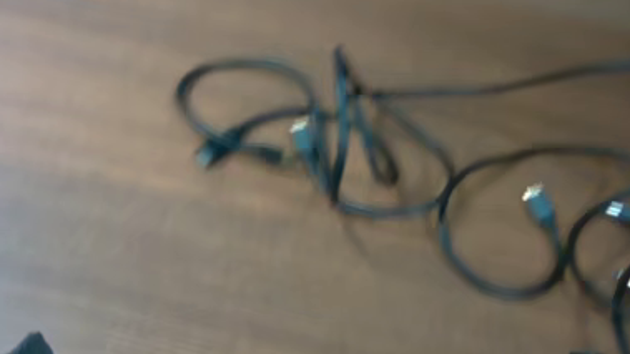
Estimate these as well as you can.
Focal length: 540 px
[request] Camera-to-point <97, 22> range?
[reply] 45.7cm
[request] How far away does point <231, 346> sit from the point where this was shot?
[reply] 29.3cm
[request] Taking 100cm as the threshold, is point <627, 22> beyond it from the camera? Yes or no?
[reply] no
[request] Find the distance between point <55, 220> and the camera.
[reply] 32.3cm
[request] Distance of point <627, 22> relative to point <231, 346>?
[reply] 62.2cm
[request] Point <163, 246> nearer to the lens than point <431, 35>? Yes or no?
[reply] yes
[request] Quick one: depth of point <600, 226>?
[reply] 41.5cm
